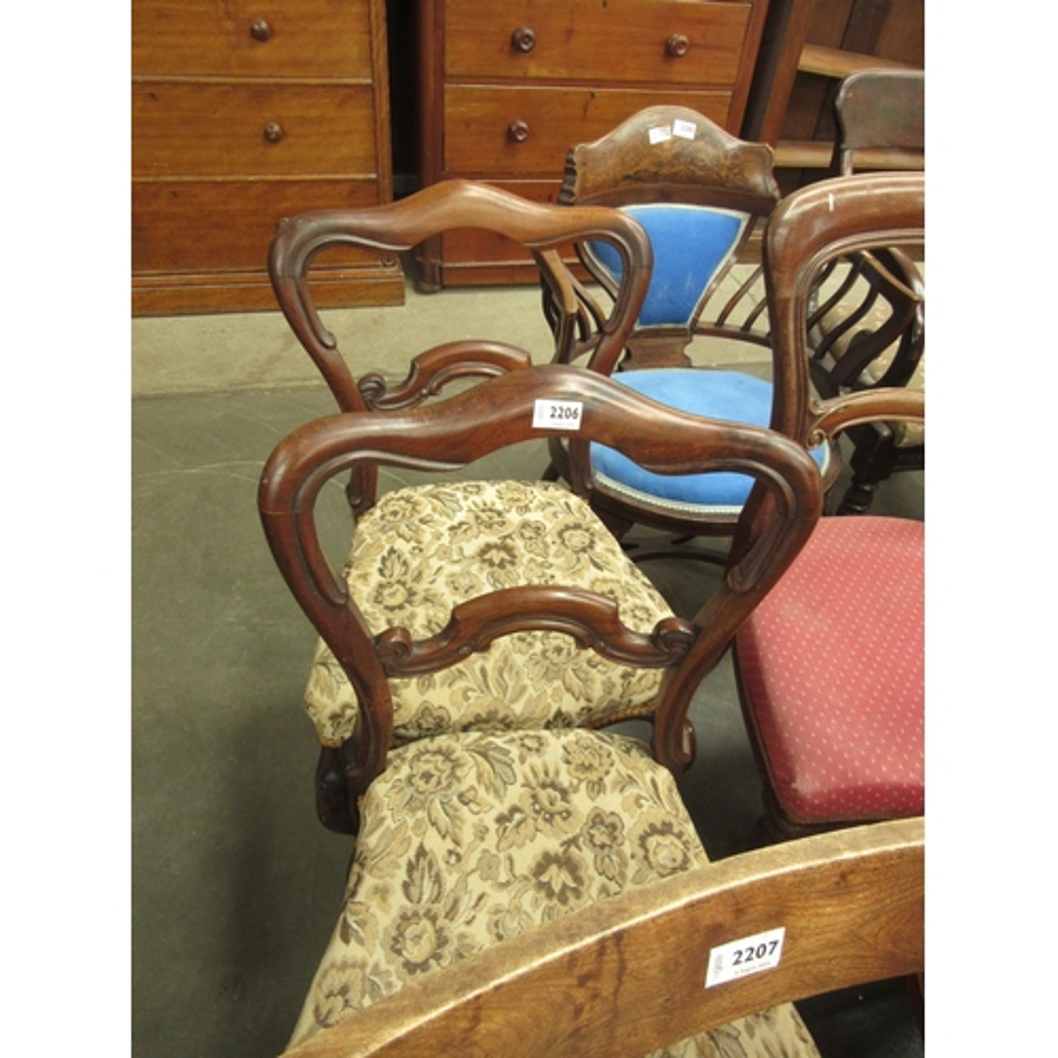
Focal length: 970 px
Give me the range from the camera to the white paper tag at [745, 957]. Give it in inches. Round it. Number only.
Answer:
22
